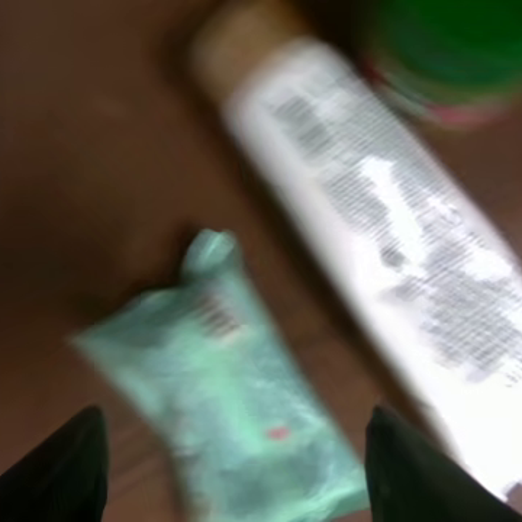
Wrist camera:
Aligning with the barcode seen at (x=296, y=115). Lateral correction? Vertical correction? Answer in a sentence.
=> Translate 1 inch to the right and 2 inches up.
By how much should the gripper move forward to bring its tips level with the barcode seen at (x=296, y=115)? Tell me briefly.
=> About 5 inches, forward only.
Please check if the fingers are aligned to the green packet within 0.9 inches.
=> No
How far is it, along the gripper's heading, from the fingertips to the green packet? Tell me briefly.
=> 4 inches.
